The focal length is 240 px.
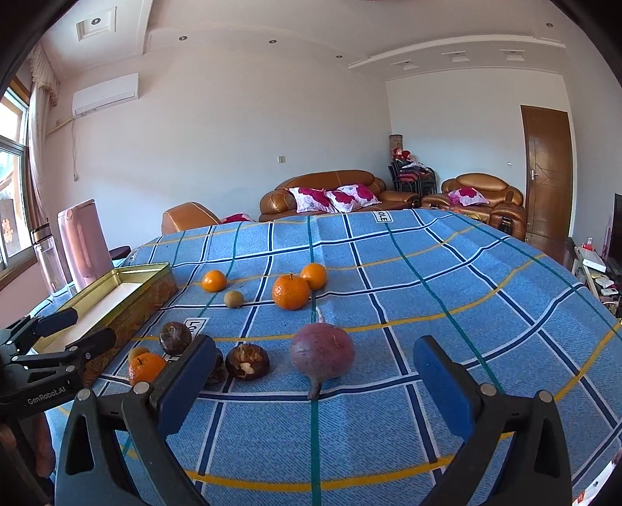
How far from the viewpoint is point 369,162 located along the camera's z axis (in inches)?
148.85

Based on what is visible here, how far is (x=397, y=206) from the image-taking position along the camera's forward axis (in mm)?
2935

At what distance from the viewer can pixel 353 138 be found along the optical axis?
3456 mm

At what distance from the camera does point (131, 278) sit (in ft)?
1.347

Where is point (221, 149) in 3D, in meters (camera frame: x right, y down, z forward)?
(-1.058, -1.354, 2.346)

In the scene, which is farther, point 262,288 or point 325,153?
point 325,153

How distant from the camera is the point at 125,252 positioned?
1.626 meters

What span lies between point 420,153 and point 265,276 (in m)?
4.391

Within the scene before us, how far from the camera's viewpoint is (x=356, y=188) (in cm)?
295.5

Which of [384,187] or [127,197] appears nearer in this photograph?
[127,197]

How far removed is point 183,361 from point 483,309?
28.3cm

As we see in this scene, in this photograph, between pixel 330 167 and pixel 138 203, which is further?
pixel 330 167

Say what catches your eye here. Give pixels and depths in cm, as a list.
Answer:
- purple round fruit (322, 356): 16.8 cm

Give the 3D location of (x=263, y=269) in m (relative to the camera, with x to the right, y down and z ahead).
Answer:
(-0.088, 0.003, 0.414)

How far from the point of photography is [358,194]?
114.48 inches

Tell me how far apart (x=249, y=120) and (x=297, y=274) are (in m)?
2.831

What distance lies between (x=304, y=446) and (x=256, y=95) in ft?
10.730

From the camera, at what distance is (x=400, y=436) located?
0.410 feet
